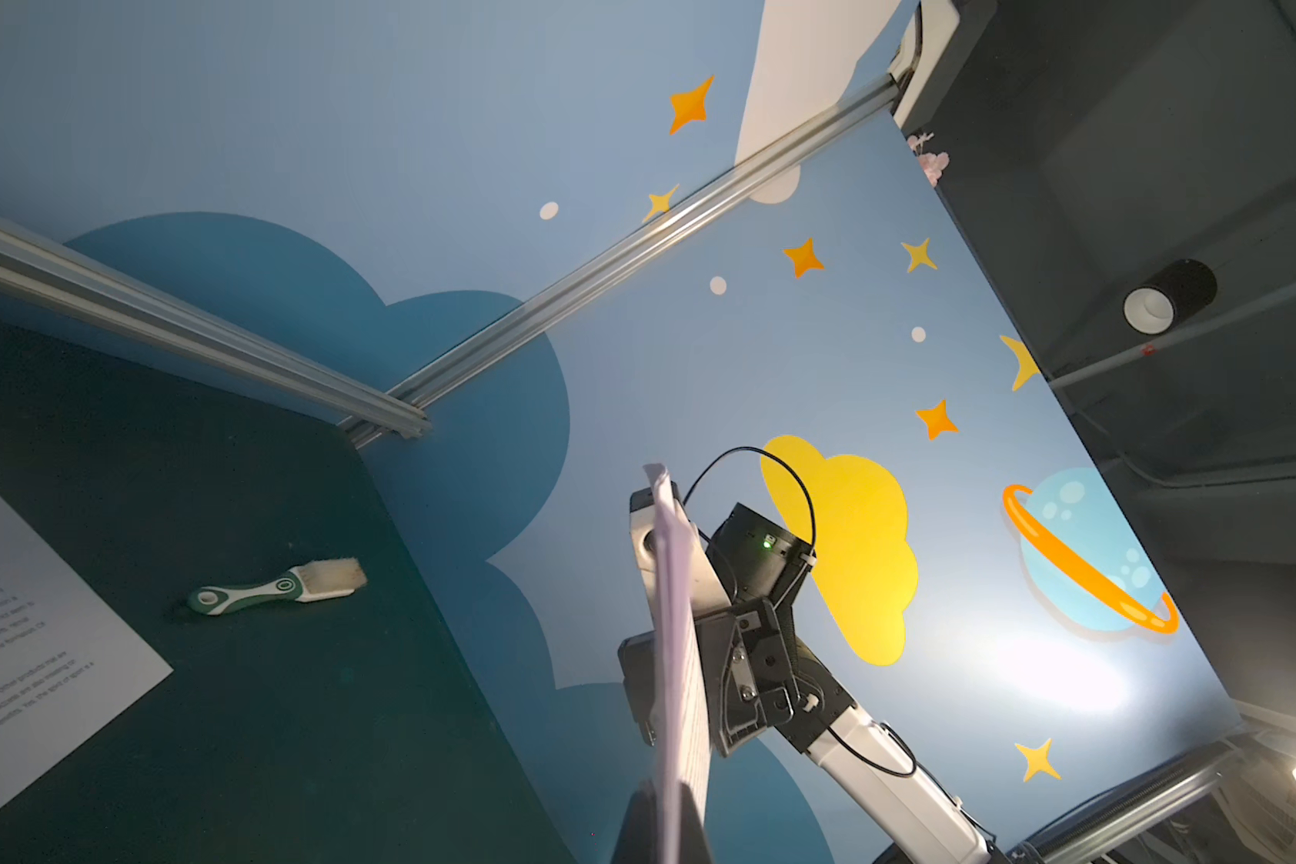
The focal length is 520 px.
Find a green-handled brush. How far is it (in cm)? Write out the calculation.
Pixel: (332, 578)
Edge pixels: (187, 603), (363, 572)
Apparent size = sqrt((363 - 187)^2 + (603 - 572)^2) = 179 px
Actual size ≈ 16.5 cm
Depth = focal length * actual size / apparent size = 520 * 16.5 / 179 = 47.9 cm
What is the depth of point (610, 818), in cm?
75.2
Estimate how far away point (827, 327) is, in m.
0.772
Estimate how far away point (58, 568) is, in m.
0.323
